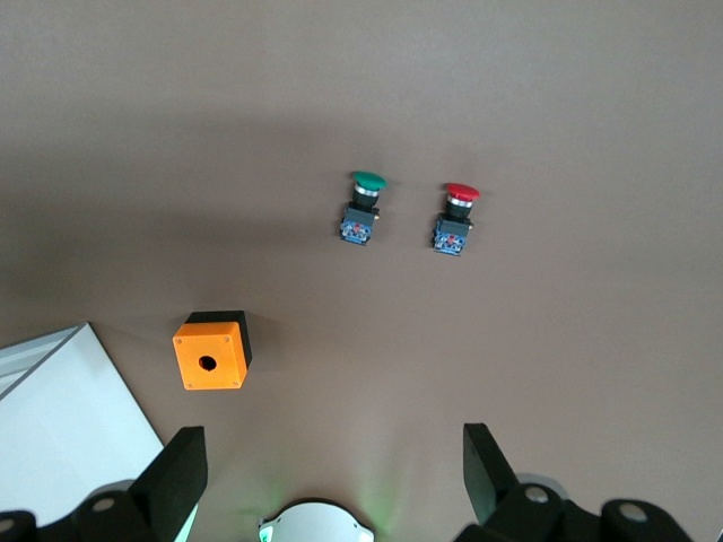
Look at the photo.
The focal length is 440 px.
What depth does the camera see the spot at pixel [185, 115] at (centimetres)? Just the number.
48.1
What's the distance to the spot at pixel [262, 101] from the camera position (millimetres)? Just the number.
475
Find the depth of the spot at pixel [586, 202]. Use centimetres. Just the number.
51.6
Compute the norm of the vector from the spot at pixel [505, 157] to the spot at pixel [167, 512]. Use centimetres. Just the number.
47.7
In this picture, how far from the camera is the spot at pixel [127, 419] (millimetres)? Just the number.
598
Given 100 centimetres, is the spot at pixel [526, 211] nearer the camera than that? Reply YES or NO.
YES
